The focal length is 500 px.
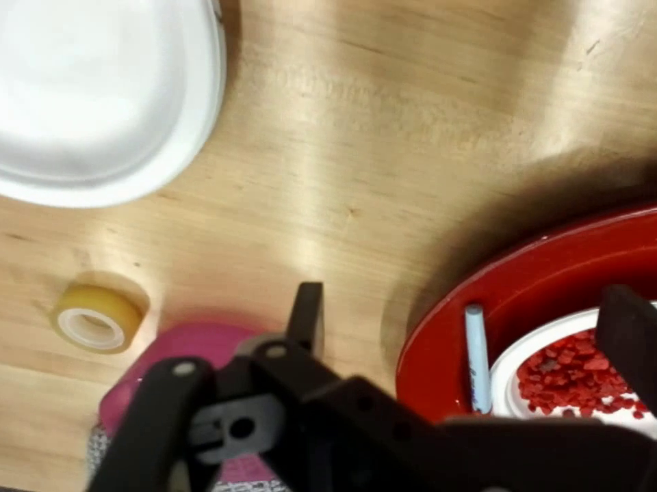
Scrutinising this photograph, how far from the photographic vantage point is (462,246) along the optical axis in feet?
0.764

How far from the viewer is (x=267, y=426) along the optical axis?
4.54 inches

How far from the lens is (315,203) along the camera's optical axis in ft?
0.751

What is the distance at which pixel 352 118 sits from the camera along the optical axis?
7.80 inches

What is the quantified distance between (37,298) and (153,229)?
10.2cm

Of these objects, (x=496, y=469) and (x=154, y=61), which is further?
(x=154, y=61)

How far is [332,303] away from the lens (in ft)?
0.890

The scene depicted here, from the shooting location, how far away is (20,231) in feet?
0.878

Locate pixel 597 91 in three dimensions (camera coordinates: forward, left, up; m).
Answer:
(0.177, -0.099, 0.057)

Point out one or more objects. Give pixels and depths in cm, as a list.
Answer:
- red plate (436, 375): 26.7 cm
- light blue marker (476, 358): 24.5 cm
- yellow tape roll (97, 319): 30.7 cm
- pink bowl (198, 345): 28.0 cm

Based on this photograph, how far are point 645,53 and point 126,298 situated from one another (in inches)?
10.78

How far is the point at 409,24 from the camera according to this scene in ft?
0.563

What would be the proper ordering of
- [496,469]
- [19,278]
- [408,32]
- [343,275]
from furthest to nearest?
[19,278] → [343,275] → [408,32] → [496,469]

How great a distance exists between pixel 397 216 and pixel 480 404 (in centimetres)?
12.3

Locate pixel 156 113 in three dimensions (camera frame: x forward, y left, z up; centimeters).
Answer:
(19.7, 6.5, 5.1)

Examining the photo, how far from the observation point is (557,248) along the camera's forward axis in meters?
0.200

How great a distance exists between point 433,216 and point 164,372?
14.8 cm

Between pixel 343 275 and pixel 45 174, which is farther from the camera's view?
pixel 343 275
